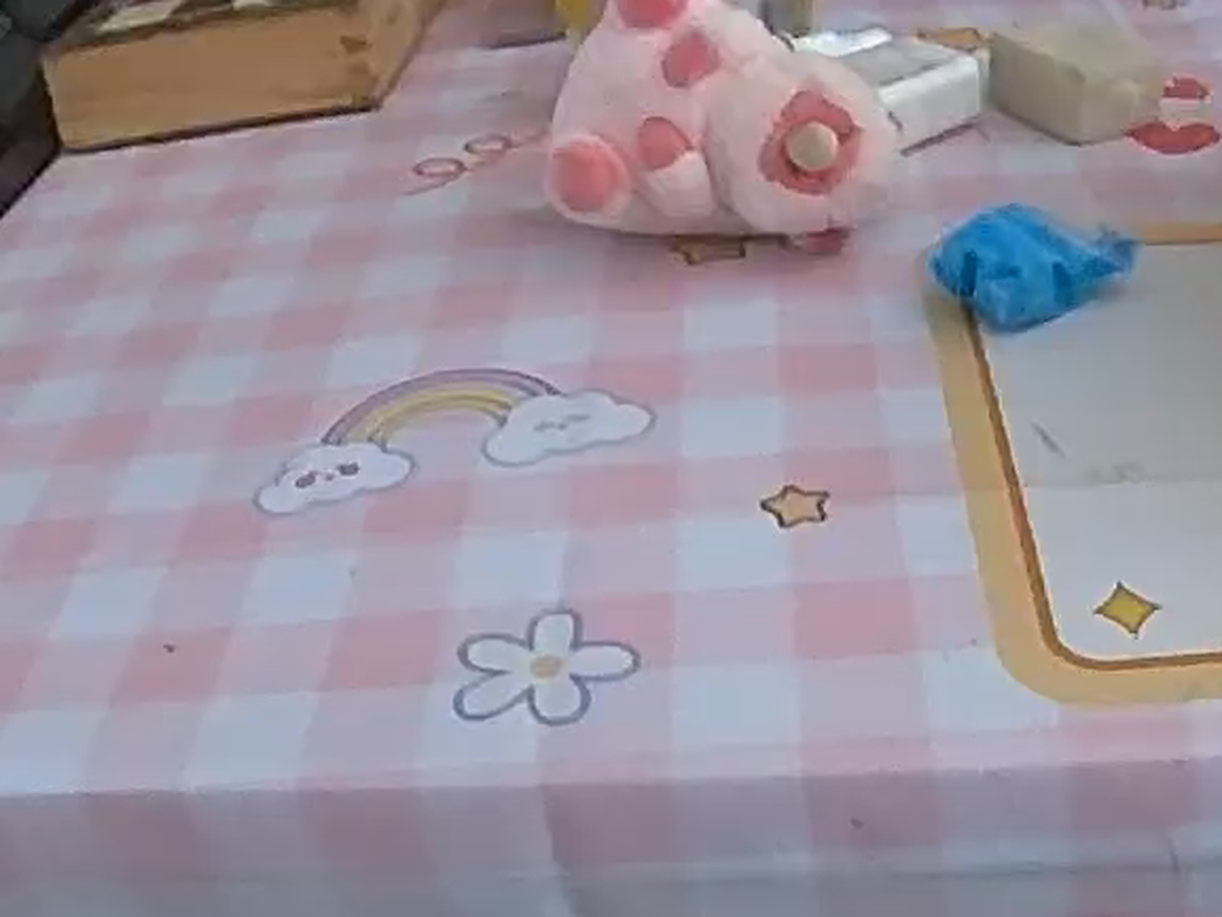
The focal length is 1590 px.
- Sweeping across the image from its right edge, which of the pink plush toy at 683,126 or the small beige block at 1059,79 would the gripper draw level with first?
Options: the pink plush toy | the small beige block
- the small beige block
- After trading the spots of the pink plush toy and the small beige block at 1059,79, which way would the pink plush toy have moved in the picture, right or left?
Options: left | right
- right
